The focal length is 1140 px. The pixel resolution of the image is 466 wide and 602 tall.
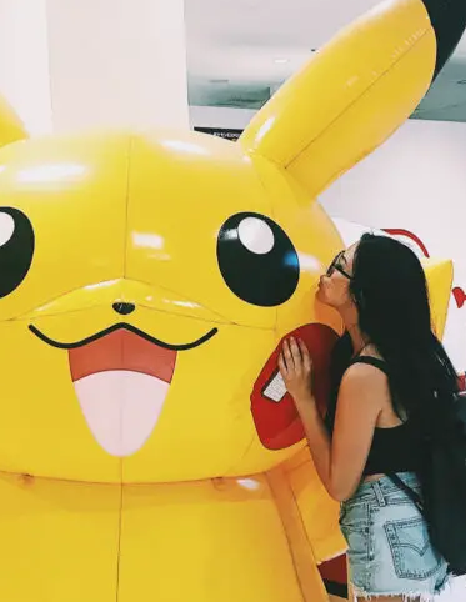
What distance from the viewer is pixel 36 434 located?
7.67 feet

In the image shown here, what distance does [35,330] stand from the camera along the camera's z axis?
2.29 m

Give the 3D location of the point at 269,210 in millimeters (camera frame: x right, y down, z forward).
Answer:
(77, -195, 2475)

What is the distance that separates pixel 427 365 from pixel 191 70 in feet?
26.6

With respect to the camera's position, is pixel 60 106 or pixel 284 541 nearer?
pixel 284 541

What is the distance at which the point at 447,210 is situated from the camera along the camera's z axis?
10425mm

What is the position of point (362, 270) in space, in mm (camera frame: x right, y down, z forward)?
(271, -63, 2398)

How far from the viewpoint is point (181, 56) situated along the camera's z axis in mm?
3845

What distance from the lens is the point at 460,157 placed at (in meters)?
10.6

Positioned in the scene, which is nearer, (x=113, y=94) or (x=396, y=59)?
(x=396, y=59)

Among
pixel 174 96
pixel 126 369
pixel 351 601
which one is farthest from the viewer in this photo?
pixel 174 96

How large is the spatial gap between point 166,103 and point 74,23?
16.7 inches

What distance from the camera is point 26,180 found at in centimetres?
241

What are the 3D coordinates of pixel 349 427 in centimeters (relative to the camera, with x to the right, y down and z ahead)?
(24, 26, 237)

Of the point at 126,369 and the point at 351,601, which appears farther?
the point at 351,601

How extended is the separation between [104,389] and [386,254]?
2.14ft

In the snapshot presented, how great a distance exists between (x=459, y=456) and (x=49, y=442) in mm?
866

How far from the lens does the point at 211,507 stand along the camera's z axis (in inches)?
97.7

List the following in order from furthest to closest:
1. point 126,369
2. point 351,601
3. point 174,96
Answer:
point 174,96 > point 351,601 > point 126,369

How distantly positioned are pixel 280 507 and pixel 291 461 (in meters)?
0.15

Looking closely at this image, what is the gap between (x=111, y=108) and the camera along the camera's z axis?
3640mm

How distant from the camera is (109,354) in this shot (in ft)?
7.39

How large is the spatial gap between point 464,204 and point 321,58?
812 cm
